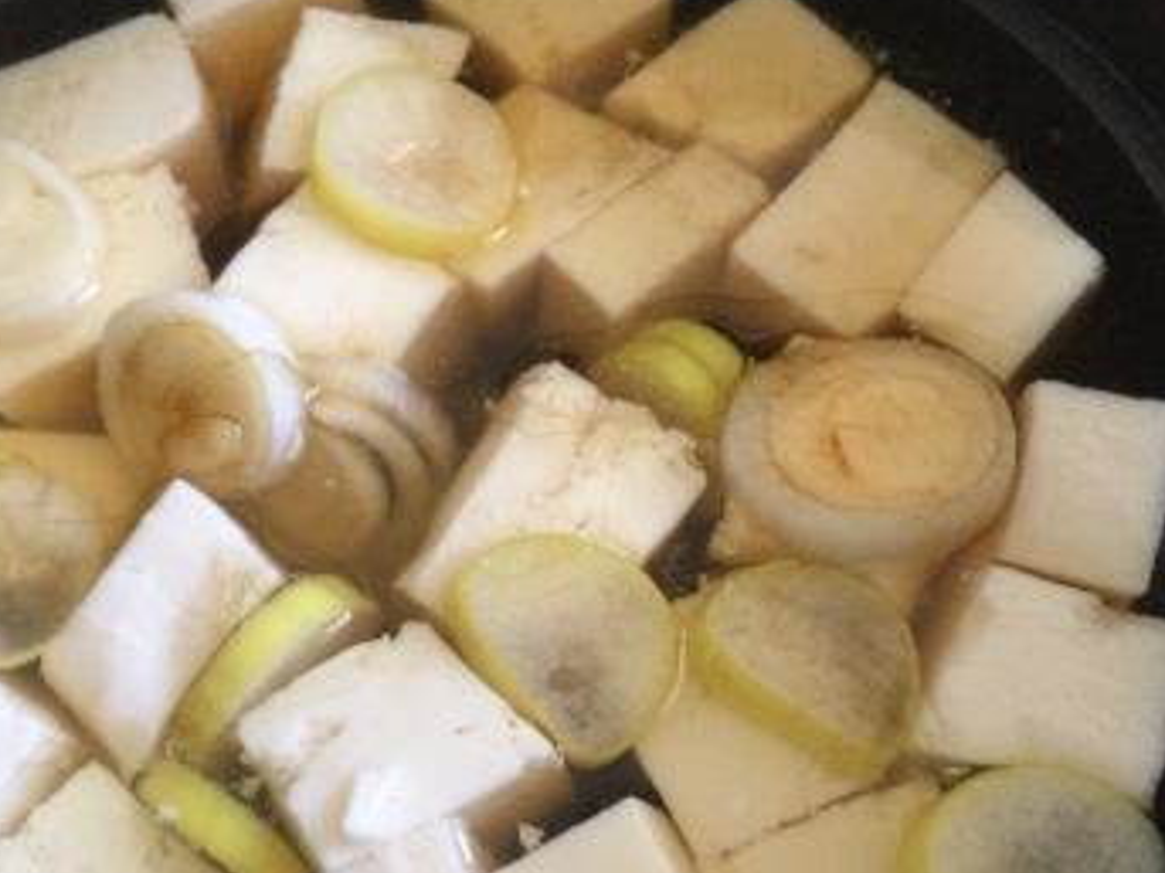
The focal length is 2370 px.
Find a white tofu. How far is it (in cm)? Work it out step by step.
Pixel: (399, 749)
Opposite edges: (239, 738), (562, 762)
Span in pixels = √((562 − 239)² + (762 − 738)²) = 324 px
Physical span ≈ 3.2 cm
Distance from the camera = focal length × physical span / span in pixels = 2370 × 3.2 / 324 = 23.4 cm
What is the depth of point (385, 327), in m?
0.261
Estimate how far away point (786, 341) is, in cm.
26.6
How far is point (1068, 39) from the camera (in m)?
0.289
